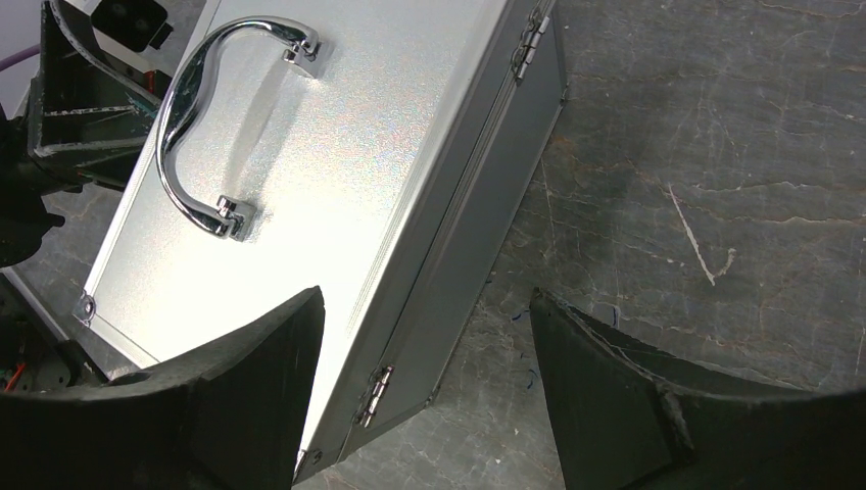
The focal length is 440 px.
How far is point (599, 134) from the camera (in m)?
0.306
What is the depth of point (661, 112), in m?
0.294
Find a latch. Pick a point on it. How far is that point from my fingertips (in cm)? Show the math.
Where the fingertips would meet: pixel (426, 296), depth ≈ 15.0 cm
Latch: pixel (383, 378), depth ≈ 20.9 cm
Ahead = object depth - fingertip depth = 20.9 - 15.0 = 5.9 cm
Right of the fingertips ≈ -2.1 cm
Down from the fingertips ≈ 4.6 cm
Total distance = √(ahead² + right² + down²) = √(5.9² + (-2.1)² + 4.6²) = 7.8 cm
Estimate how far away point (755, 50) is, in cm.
28.0
